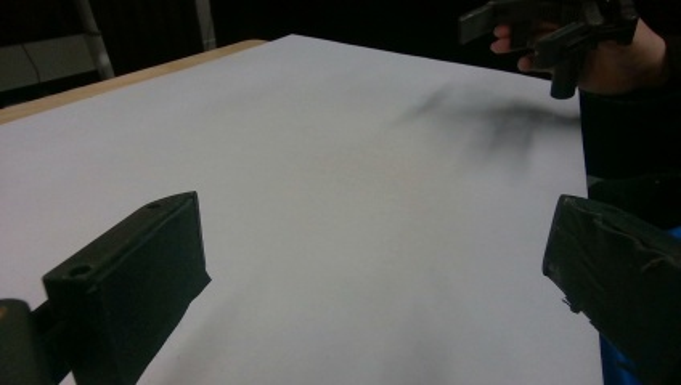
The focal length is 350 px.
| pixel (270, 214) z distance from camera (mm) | 246 |
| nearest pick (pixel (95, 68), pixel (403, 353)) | pixel (403, 353) |
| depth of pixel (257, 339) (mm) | 170 |
